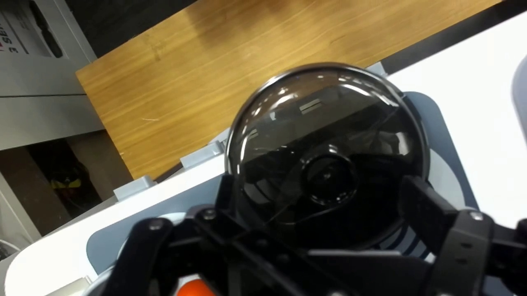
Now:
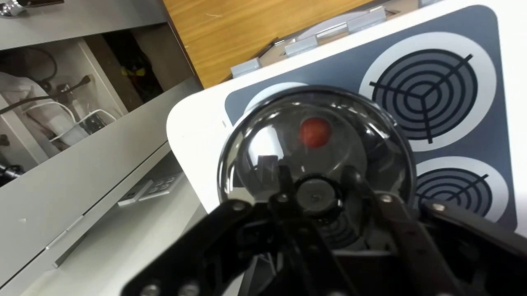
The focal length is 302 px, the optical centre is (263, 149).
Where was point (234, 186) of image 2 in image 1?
out of view
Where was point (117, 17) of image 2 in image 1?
[38, 128]
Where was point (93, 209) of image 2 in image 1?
out of view
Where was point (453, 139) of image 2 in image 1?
hidden
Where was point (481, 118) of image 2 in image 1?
hidden
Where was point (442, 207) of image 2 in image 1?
on the gripper
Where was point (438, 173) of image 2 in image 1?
out of view
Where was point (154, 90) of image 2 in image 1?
[91, 202]
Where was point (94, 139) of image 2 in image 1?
out of view
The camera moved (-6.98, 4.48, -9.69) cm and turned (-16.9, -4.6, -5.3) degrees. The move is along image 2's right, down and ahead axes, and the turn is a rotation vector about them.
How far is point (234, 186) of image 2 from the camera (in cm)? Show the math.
In image 1: out of view, so can't triangulate
Estimated depth ≈ 19.2 cm
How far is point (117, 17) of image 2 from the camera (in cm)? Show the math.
In image 1: (38, 128)
Lens distortion: small
Without the rotation = (38, 128) rotated by (16.9, 4.6, 5.3) degrees = (66, 17)
Shift in x = 66 − 117 = -51 px
Pixels from centre = 66 − 263 = -197 px
Depth = (focal length × move right − pixels from centre × move ahead) / shift = (302 × (-6.98) − (-197) × (-9.69)) / (-51) = (-2107.96 − 1908.93) / (-51) = -4016.89 / (-51) = 78.8 cm
